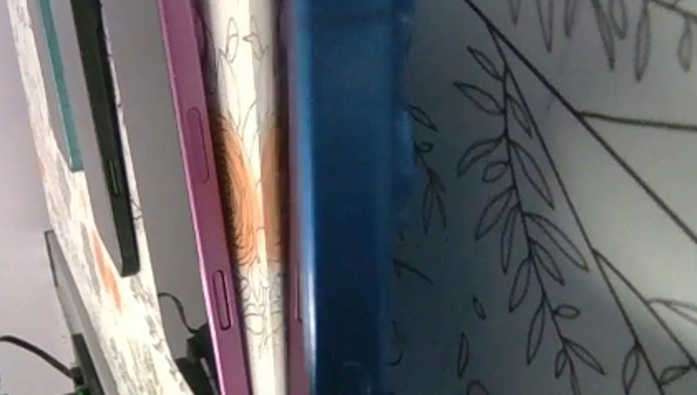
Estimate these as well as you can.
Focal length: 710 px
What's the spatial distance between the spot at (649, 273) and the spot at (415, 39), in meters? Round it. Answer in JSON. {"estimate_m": 0.04}
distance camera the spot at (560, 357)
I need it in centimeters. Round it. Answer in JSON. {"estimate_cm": 8}
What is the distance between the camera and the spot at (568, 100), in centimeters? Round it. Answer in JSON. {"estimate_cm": 7}
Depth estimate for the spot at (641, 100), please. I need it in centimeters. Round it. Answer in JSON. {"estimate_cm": 7}
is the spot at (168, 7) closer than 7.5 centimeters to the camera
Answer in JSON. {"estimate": false}
